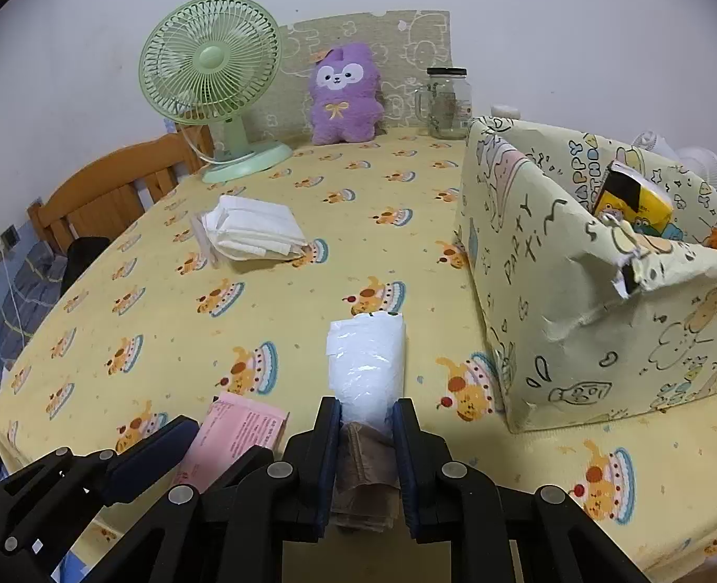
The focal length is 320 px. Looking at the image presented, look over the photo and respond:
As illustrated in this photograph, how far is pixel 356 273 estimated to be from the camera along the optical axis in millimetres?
225

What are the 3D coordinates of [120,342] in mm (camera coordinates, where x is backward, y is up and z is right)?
(-203, -34, -189)

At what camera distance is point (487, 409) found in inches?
5.18

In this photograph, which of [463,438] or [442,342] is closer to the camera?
[463,438]

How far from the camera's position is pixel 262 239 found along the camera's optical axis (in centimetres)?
22.8

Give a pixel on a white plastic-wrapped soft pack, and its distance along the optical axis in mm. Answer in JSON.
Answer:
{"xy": [366, 356], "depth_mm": 130}

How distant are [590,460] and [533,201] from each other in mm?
112

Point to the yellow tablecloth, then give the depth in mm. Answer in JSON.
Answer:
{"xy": [159, 309], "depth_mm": 228}

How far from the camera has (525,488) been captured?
9.9 centimetres

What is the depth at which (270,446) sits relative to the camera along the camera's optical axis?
12.5cm

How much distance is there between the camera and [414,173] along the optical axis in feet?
1.254

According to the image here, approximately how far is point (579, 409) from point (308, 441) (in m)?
0.101

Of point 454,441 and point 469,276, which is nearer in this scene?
point 454,441

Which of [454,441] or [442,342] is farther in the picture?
[442,342]

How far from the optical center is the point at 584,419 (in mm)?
104

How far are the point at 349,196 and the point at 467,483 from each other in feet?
1.025

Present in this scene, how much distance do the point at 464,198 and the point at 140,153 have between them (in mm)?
857

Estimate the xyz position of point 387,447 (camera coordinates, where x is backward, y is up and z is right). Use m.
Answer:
(-0.105, -0.055, 0.010)

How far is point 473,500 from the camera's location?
61mm

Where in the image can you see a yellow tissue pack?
[631,199]
